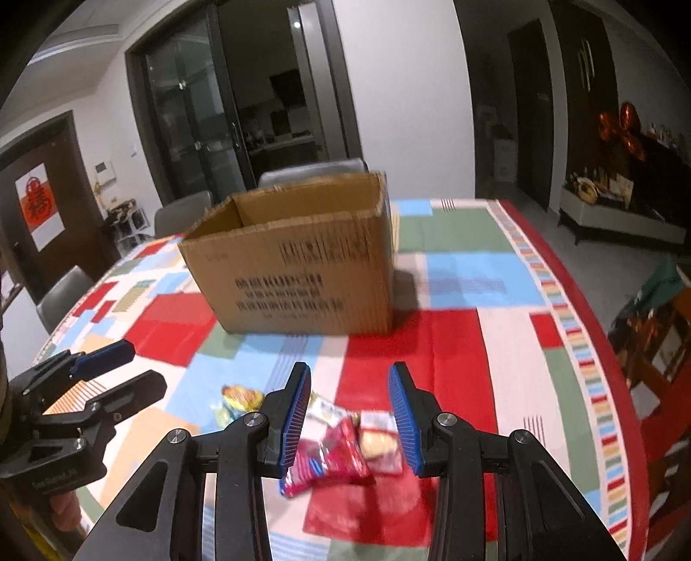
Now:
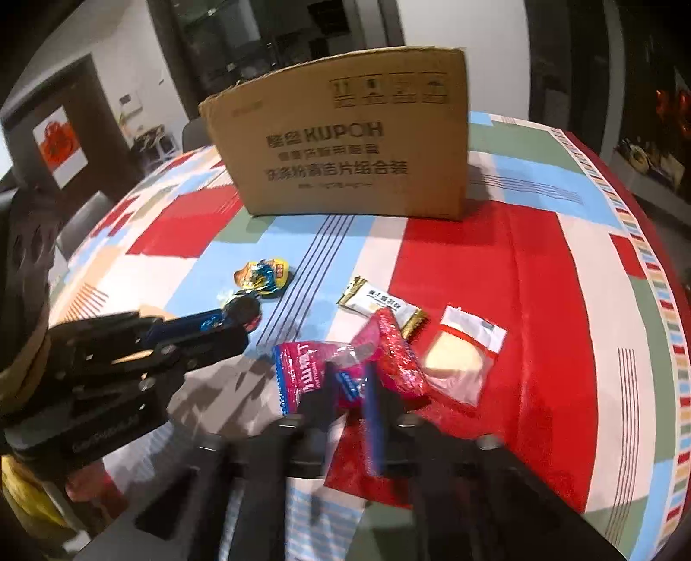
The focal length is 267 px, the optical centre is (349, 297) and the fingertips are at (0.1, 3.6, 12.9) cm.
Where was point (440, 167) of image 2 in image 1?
[367, 303]
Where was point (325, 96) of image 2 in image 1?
[276, 255]
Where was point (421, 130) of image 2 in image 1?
[350, 279]
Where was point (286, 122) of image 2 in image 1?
[248, 271]
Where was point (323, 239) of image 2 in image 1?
[285, 358]
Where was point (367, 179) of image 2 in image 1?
[314, 313]
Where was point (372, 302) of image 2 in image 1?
[323, 412]
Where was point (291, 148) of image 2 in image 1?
[254, 289]
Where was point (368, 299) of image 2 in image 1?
[320, 410]
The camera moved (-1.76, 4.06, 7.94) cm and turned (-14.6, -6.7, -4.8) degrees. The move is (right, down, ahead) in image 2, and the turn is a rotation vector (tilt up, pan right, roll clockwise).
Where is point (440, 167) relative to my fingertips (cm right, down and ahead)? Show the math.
Same point in image 1: (367, 303)
Lens distortion: too large to triangulate
Estimated depth ≈ 17.8 cm
Right of the camera ≈ 6.9 cm
Down from the camera ≈ -9.9 cm
From the fingertips = (right, down, depth) − fingertips = (6.9, -9.9, 17.8) − (0.1, 3.6, 12.9) = (6.8, -13.5, 4.9) cm
Would the fingertips close on that exact spot? no
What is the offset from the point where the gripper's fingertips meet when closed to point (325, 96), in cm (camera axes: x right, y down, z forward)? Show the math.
Same point in image 1: (276, 255)
Lens distortion: too large to triangulate
Estimated depth ≈ 15.3 cm
Right of the camera ≈ -1.7 cm
Down from the camera ≈ -14.6 cm
From the fingertips = (right, down, depth) − fingertips = (-1.7, -14.6, 15.3) − (0.1, 3.6, 12.9) = (-1.8, -18.2, 2.4) cm
Would the fingertips close on that exact spot? no
